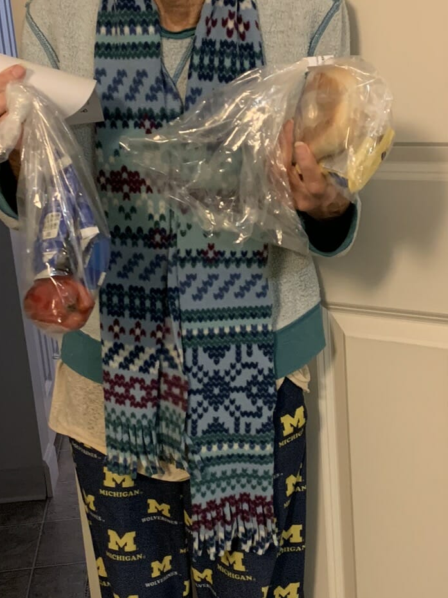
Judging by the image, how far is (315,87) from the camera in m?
0.95

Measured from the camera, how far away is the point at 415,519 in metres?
1.29

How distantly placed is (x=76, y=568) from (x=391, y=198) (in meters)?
1.48

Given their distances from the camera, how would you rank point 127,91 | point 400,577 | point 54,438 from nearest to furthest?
point 127,91
point 400,577
point 54,438

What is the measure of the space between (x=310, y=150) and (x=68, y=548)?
171 centimetres

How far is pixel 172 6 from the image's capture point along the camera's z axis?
1.09 m

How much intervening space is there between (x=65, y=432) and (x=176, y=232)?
371 millimetres

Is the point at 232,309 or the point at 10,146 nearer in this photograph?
the point at 10,146

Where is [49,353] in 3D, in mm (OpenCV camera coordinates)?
(-558, 174, 2938)

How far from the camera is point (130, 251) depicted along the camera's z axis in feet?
3.66

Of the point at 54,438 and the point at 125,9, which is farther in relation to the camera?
the point at 54,438

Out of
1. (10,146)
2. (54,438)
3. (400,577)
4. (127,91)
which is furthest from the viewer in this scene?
(54,438)

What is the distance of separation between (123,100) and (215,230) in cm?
19

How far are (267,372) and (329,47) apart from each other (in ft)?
1.28

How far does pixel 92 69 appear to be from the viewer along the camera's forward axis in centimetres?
110

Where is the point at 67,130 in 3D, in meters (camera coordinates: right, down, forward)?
(-0.16, -0.17, 0.95)

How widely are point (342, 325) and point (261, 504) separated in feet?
0.91

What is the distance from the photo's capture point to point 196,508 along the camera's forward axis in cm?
114

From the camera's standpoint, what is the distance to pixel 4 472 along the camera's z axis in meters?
2.64

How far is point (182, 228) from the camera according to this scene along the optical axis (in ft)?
3.54

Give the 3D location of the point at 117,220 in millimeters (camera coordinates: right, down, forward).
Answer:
(-129, -95, 1119)

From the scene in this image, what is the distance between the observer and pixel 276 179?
99cm
